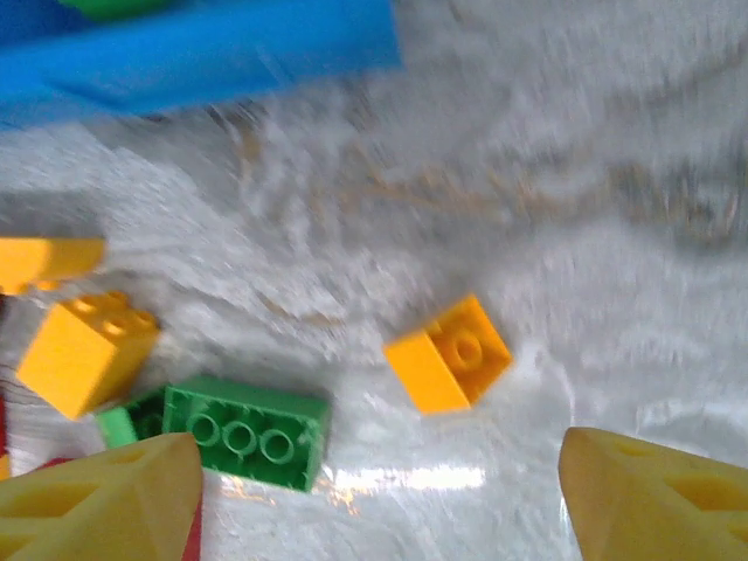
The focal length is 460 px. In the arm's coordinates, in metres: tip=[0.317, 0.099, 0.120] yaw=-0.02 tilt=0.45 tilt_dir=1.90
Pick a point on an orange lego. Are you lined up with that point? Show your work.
Orange lego: at (448, 362)
Spot straight below the gripper: (412, 371)
Gap right in the picture: about 0.013 m
Gap up in the picture: about 0.004 m
Picture right, in the arm's axes = (cos(yaw), sin(yaw)) = (cos(-0.02), sin(-0.02)) = (1.000, -0.020)
Picture up, in the arm's axes = (-sin(yaw), cos(yaw)) = (0.020, 1.000)
Move = gap right * picture right + gap up * picture up = 0.013 * (1.000, -0.020) + 0.004 * (0.020, 1.000) = (0.013, 0.004) m
New position = tip + move = (0.317, 0.099) + (0.013, 0.004) = (0.330, 0.103) m
Distance to move = sqrt(0.013^2 + 0.004^2) = 0.014 m
Lined up (within 0.02 m)? 0.014 < 0.02, so yes
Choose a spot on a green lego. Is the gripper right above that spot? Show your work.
Green lego: at (263, 435)
Spot straight below the gripper: (412, 371)
Gap right in the picture: about -0.060 m
Gap up in the picture: about -0.027 m
Picture right, in the arm's axes = (cos(yaw), sin(yaw)) = (cos(-0.02), sin(-0.02)) = (1.000, -0.020)
Picture up, in the arm's axes = (-sin(yaw), cos(yaw)) = (0.020, 1.000)
Move = gap right * picture right + gap up * picture up = -0.060 * (1.000, -0.020) + (-0.027) * (0.020, 1.000) = (-0.061, -0.026) m
New position = tip + move = (0.317, 0.099) + (-0.061, -0.026) = (0.256, 0.073) m
Distance to move = sqrt((-0.061)^2 + (-0.026)^2) = 0.066 m
Lined up (within 0.02 m)? 0.066 >= 0.02, so no
